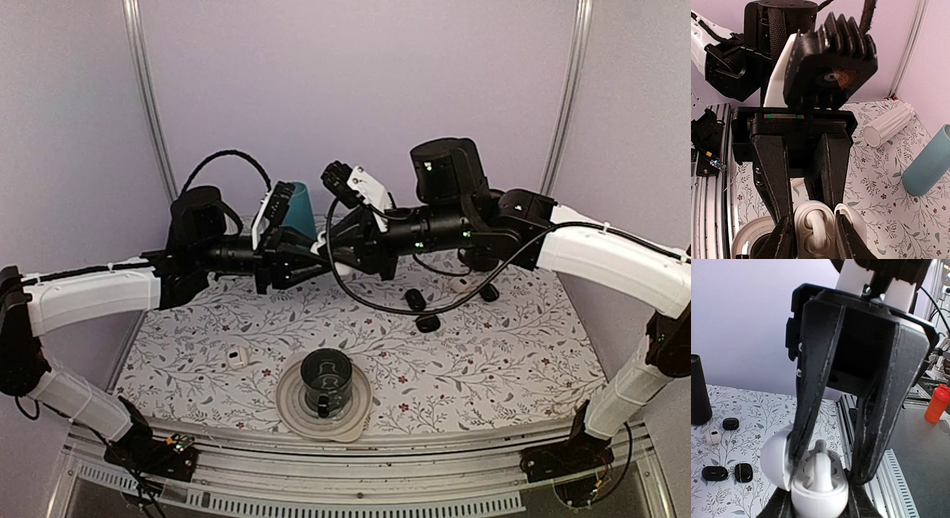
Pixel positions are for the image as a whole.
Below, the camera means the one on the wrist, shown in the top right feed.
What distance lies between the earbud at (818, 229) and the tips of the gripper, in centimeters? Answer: 0.5 centimeters.
